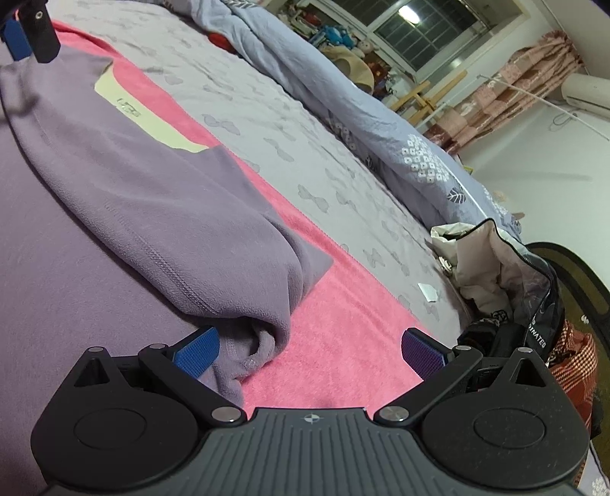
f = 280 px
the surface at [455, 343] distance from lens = 0.474 m
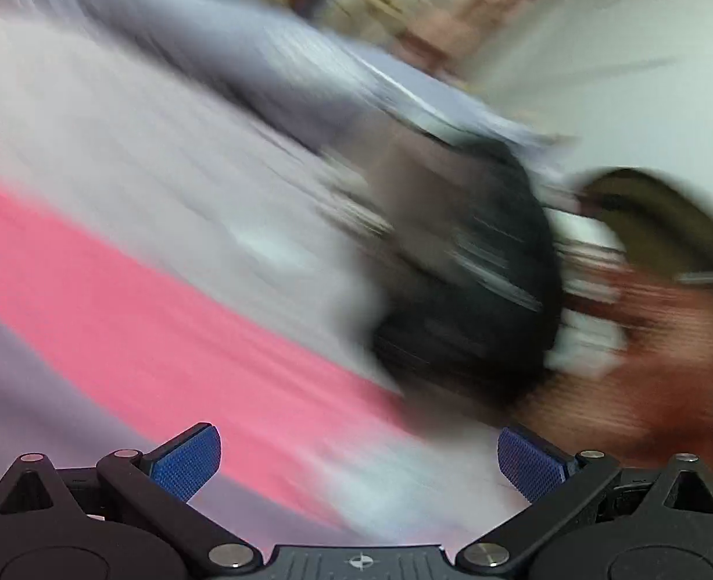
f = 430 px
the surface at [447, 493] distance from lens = 0.291 m
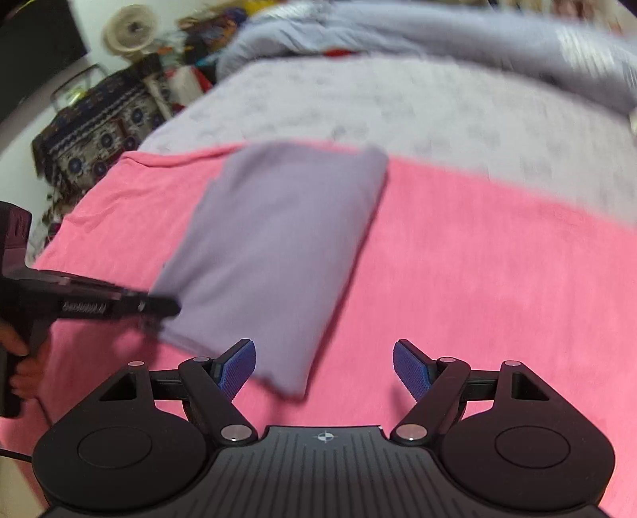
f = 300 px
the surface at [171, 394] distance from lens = 0.081 m
